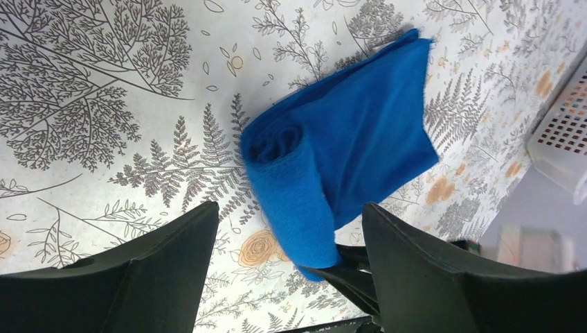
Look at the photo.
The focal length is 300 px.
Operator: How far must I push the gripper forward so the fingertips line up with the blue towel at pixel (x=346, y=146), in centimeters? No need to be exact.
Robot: 9
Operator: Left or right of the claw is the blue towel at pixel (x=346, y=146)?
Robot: right
